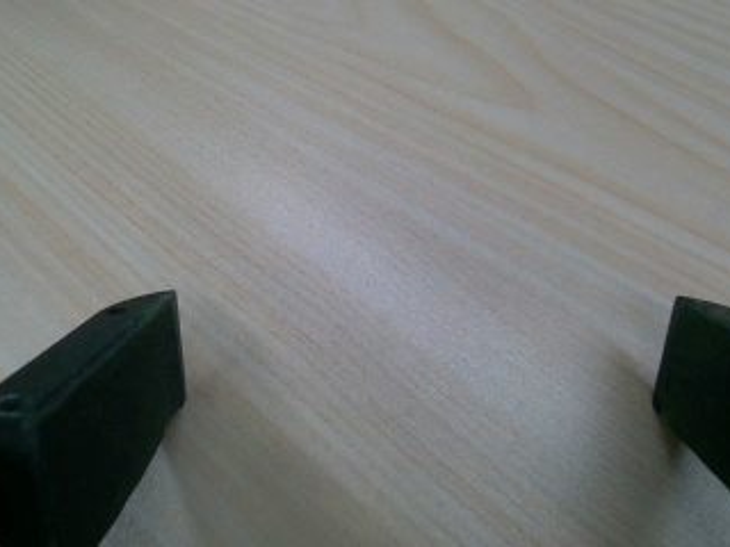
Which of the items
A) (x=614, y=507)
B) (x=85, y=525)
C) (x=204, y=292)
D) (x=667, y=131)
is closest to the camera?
(x=85, y=525)

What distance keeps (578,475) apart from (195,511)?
71mm

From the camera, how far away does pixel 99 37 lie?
0.149 meters

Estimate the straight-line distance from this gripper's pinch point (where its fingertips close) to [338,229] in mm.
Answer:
24

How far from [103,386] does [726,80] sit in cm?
17.0

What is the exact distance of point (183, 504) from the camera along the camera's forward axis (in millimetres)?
91

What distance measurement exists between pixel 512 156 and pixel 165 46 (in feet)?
0.347

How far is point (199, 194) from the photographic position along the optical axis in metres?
0.122

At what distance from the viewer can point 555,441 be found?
9.5cm

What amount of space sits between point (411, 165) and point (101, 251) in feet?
0.253

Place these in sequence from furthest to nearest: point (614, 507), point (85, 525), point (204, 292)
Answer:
1. point (204, 292)
2. point (614, 507)
3. point (85, 525)

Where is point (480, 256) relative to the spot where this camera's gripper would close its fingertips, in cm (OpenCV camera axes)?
(1.7, -1.0, 0.2)

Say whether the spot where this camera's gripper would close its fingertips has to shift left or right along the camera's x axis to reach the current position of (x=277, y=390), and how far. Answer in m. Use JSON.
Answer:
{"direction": "left", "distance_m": 0.027}

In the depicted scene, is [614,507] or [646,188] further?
[646,188]

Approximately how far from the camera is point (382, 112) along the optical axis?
13.4 centimetres

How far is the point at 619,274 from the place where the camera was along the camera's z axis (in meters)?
0.112

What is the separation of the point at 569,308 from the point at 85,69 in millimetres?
146

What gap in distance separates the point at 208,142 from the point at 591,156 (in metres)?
0.099

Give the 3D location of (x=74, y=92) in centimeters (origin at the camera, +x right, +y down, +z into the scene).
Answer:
(-8.2, -5.1, 13.9)

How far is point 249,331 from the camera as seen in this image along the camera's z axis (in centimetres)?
10.6

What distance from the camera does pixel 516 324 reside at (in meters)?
0.106

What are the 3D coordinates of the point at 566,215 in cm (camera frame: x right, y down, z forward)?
(4.9, -1.4, 11.9)

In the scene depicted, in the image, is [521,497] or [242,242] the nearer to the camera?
[521,497]

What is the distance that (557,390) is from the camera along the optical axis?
100mm

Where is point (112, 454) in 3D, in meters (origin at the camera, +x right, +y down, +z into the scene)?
(-0.034, 0.024, 0.066)

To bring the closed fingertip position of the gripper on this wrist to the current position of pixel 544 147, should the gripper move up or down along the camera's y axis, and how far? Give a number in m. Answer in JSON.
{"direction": "up", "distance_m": 0.039}
